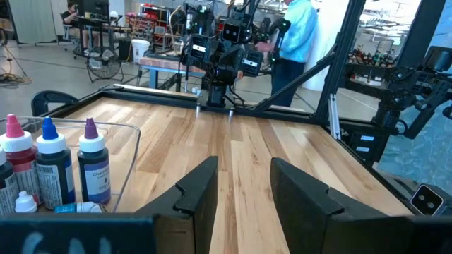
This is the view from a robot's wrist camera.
Is the dark food coloring bottle at 93,152 within a radius of 40 centimetres around the gripper fingertips?
yep
I need to know whether the pink bottle at 16,140 is less than 20 centimetres from the hand's fingertips.
nope
